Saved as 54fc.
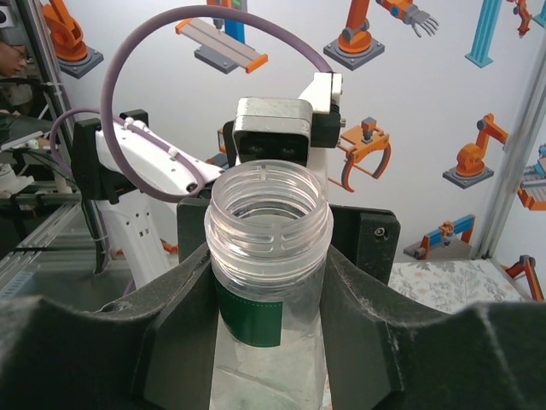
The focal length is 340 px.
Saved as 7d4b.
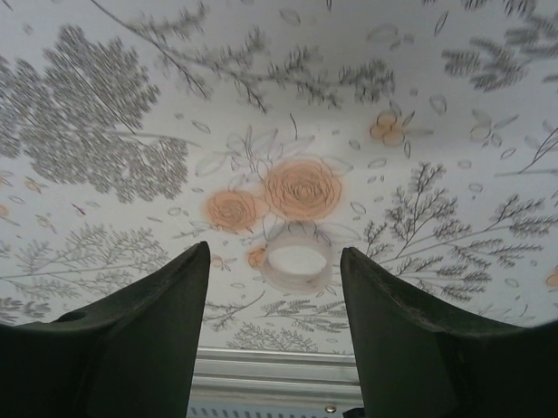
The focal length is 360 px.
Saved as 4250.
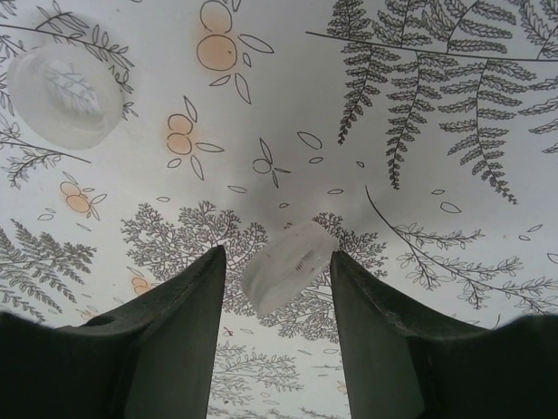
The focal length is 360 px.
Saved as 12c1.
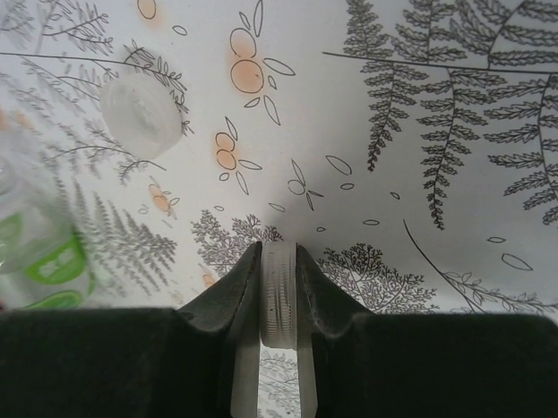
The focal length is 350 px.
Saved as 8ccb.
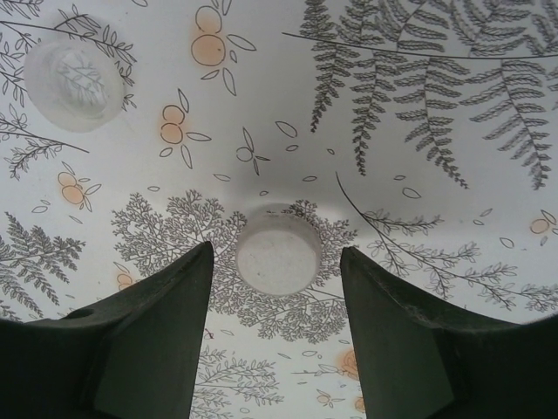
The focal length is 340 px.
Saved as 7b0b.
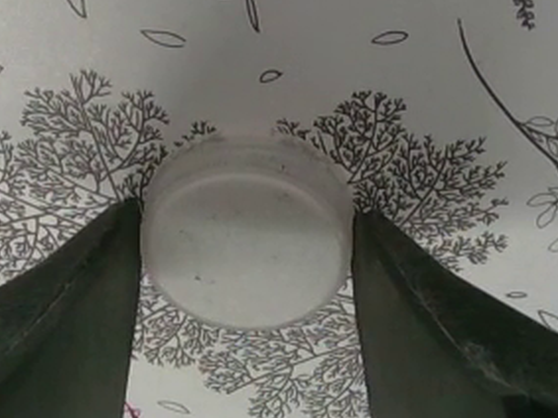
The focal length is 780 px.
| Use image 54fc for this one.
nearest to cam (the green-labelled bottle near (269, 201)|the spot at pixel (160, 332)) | the spot at pixel (160, 332) |
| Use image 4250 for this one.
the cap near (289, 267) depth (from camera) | 0.146 metres |
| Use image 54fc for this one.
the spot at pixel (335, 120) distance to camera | 0.186 metres |
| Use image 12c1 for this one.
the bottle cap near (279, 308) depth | 0.128 metres |
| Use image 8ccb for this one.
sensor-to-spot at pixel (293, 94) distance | 0.131 metres |
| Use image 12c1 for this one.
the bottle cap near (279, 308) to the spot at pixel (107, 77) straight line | 0.120 metres |
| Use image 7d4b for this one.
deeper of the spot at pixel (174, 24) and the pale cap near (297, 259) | the pale cap near (297, 259) |
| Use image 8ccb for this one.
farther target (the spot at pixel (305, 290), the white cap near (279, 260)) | the spot at pixel (305, 290) |
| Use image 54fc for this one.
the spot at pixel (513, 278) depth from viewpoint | 0.831 metres |
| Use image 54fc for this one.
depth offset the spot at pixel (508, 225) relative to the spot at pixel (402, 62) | 0.151 metres |
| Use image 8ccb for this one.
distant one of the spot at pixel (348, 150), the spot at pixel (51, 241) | the spot at pixel (51, 241) |
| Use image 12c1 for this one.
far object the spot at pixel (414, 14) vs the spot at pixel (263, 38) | the spot at pixel (263, 38) |
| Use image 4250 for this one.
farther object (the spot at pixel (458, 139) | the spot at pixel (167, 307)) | the spot at pixel (458, 139) |
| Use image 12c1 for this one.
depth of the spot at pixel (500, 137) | 0.086 metres |
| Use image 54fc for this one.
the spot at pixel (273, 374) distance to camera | 0.139 metres |
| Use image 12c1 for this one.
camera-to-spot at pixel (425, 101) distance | 0.090 metres |
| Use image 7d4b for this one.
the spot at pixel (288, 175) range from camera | 0.180 metres |
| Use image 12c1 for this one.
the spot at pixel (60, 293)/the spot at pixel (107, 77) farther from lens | the spot at pixel (60, 293) |
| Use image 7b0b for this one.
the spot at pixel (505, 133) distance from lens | 0.139 metres |
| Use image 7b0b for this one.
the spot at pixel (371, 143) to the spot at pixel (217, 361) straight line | 0.067 metres |
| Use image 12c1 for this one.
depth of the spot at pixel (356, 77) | 0.096 metres |
